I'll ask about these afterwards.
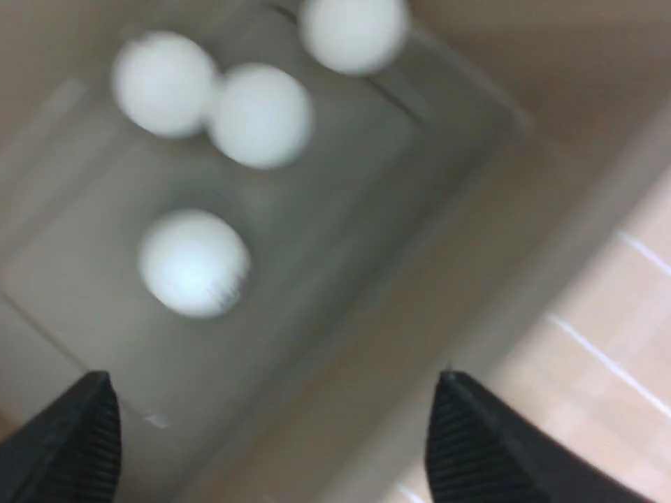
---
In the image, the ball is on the left.
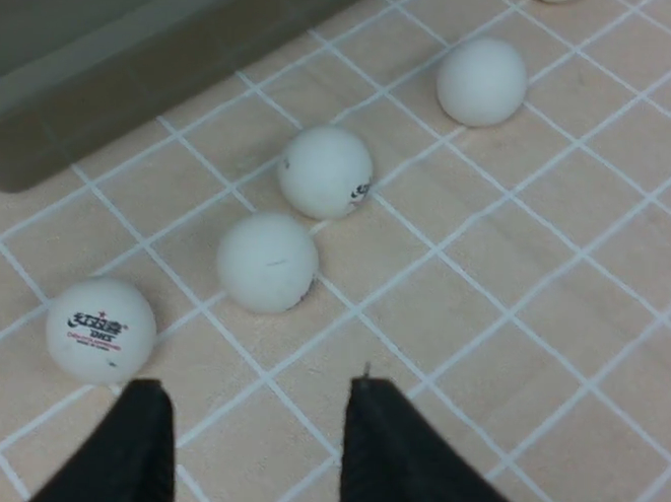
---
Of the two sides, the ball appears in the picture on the left.
